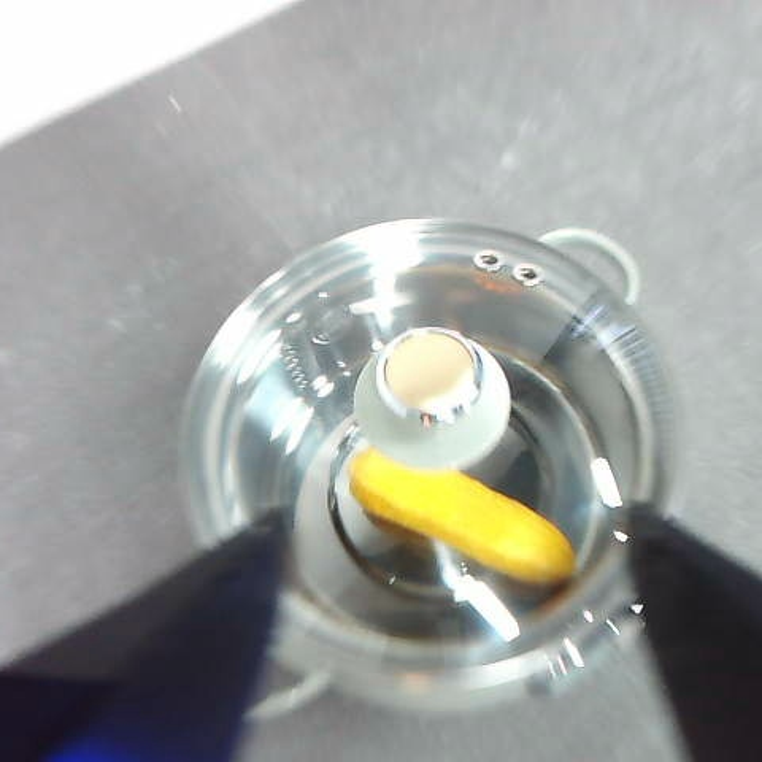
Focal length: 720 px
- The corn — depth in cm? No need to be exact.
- roughly 38 cm
